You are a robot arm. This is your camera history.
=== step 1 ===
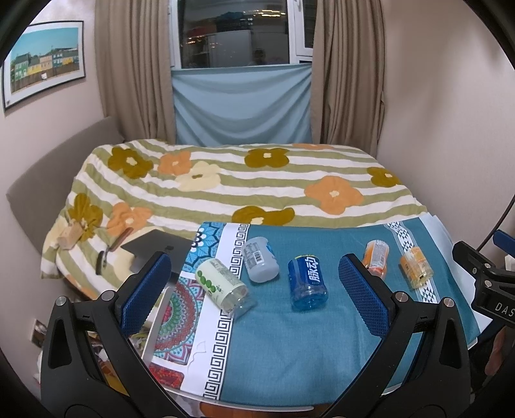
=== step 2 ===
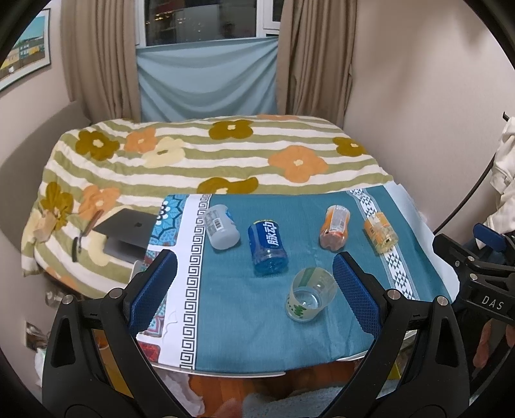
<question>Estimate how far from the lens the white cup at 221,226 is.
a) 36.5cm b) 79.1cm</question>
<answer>a) 36.5cm</answer>
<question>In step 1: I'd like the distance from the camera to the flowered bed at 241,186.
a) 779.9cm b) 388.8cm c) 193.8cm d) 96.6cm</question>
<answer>d) 96.6cm</answer>
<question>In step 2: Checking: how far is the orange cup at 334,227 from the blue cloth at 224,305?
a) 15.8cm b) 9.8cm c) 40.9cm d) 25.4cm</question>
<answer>d) 25.4cm</answer>
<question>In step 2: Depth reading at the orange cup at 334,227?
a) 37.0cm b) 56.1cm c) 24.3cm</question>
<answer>a) 37.0cm</answer>
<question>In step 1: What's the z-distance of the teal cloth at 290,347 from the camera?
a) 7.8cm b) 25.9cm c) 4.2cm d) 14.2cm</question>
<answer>b) 25.9cm</answer>
